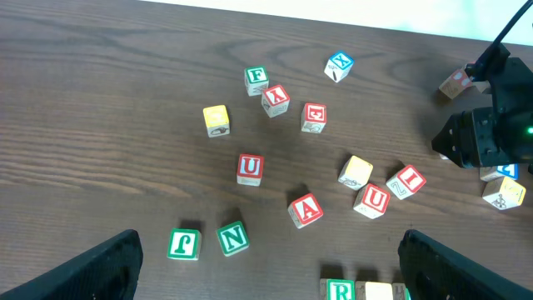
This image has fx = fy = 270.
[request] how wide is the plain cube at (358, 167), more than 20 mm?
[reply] Yep
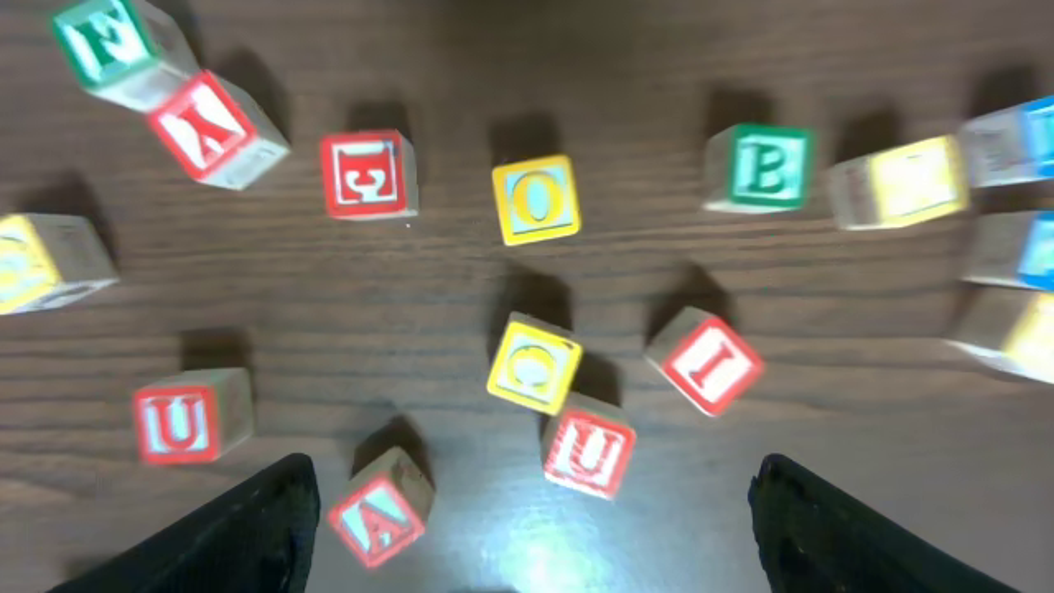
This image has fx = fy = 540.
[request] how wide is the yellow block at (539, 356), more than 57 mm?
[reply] Nope
